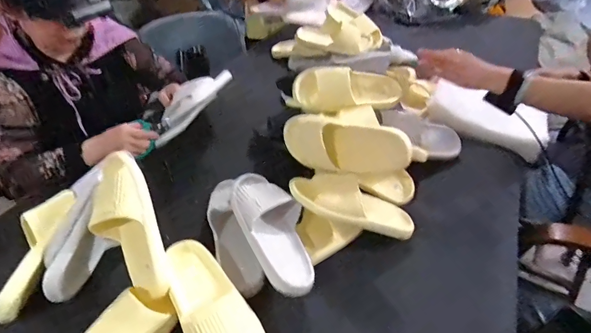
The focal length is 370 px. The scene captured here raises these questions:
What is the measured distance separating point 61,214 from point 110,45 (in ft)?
1.705

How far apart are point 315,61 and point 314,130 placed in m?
0.523

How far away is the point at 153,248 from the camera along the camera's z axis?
59.5cm

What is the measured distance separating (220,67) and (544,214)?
141.0 cm

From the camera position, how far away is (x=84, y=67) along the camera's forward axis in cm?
96.1

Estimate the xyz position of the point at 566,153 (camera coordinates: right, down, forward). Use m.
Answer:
(0.700, -0.033, 0.946)

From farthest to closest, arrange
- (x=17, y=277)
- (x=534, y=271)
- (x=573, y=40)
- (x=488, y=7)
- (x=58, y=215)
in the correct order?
1. (x=573, y=40)
2. (x=488, y=7)
3. (x=534, y=271)
4. (x=58, y=215)
5. (x=17, y=277)

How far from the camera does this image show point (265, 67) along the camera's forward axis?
1695mm

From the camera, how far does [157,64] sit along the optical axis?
1.094 m

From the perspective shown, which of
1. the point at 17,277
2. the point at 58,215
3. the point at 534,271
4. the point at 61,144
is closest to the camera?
the point at 17,277

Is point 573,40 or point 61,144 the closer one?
point 61,144

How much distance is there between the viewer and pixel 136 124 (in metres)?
0.878

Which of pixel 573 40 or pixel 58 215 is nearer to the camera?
pixel 58 215

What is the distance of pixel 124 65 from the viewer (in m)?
1.040

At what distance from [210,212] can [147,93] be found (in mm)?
551

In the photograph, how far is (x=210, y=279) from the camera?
61.5 cm

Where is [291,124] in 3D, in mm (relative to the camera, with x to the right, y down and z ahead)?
(-8, -86, 759)

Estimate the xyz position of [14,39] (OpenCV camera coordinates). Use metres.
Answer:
(-0.630, -0.285, 0.829)

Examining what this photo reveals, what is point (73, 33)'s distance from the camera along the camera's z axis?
0.856 m

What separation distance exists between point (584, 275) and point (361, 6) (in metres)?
1.326

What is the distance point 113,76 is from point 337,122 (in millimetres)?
688

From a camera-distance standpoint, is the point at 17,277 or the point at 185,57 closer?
the point at 17,277

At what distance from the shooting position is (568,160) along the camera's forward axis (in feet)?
3.160
